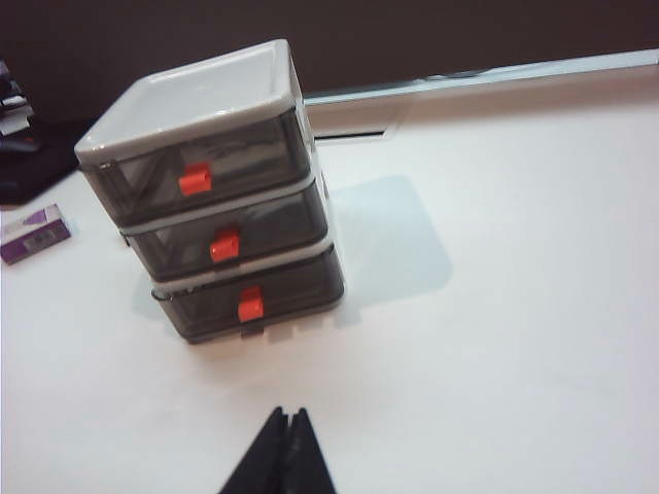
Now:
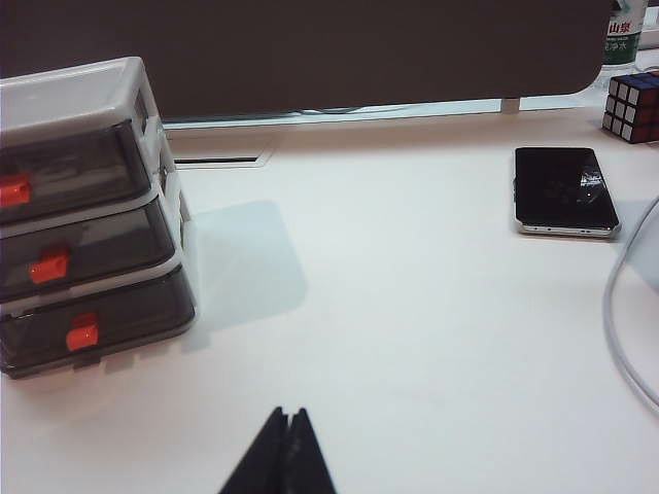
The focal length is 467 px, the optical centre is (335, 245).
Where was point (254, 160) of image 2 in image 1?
[381, 133]
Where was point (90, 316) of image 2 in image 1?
[255, 290]
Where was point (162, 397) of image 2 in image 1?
[323, 368]
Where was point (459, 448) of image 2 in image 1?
[643, 442]
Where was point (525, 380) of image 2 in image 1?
out of view
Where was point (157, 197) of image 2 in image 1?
[314, 180]
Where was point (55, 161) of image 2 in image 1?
[229, 150]
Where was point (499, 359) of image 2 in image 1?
out of view
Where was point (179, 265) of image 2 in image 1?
[331, 244]
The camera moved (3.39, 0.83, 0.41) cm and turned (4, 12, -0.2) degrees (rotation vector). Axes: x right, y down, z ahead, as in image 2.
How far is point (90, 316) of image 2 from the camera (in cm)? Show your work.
Same point in image 1: (255, 290)
Lens distortion: small
With the camera's turn undone = (255, 290) rotated by (-4, -12, 0.2) degrees = (147, 327)
Disparity in x = 147 − 90 = 57 px
Pixels from centre = 147 − 335 = -188 px
Depth = (focal length × move right − pixels from centre × move ahead) / disparity = (467 × 3.39 − (-188) × 0.41) / 57 = (1583.13 − (-77.08)) / 57 = 1660.21 / 57 = 29.1 cm
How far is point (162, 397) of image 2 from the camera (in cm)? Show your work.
Same point in image 1: (323, 368)
Lens distortion: small
With the camera's turn undone = (323, 368) rotated by (-4, -12, 0.2) degrees = (221, 408)
Disparity in x = 221 − 162 = 59 px
Pixels from centre = 221 − 335 = -114 px
Depth = (focal length × move right − pixels from centre × move ahead) / disparity = (467 × 3.39 − (-114) × 0.41) / 59 = (1583.13 − (-46.74)) / 59 = 1629.87 / 59 = 27.6 cm
